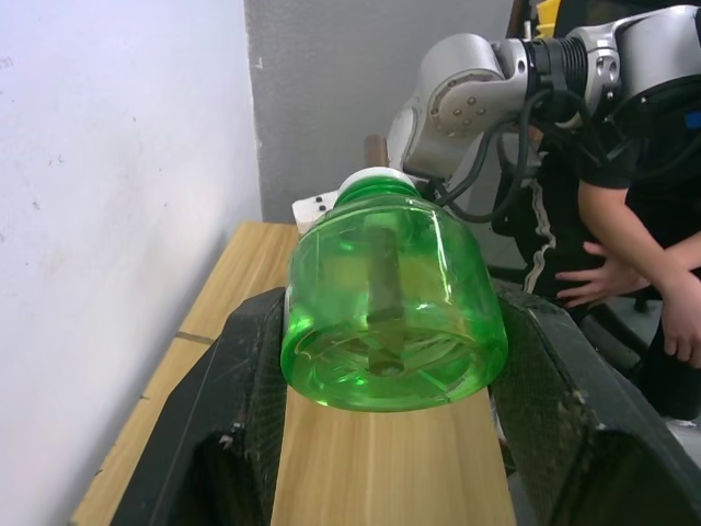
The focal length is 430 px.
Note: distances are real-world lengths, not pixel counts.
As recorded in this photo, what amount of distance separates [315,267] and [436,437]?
1.011 feet

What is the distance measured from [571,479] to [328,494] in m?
0.280

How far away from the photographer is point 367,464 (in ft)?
1.067

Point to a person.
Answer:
(645,220)

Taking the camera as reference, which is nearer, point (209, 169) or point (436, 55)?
point (436, 55)

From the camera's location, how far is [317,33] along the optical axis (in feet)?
2.122

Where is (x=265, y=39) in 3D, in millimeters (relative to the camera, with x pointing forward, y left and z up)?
(650, 121, 338)

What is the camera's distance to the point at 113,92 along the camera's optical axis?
0.310 metres

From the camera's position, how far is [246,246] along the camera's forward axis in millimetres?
556

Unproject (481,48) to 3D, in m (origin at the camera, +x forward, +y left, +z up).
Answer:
(0.254, -0.081, 0.127)

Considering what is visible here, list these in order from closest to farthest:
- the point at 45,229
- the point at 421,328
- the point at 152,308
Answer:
1. the point at 421,328
2. the point at 45,229
3. the point at 152,308

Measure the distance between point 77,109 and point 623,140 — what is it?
358 millimetres

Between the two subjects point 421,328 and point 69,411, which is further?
point 69,411

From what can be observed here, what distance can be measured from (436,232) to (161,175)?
36.1 cm

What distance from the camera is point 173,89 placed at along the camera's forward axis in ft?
1.310

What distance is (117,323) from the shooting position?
0.327m

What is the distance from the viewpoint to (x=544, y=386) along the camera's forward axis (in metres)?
0.067

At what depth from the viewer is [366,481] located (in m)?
0.314
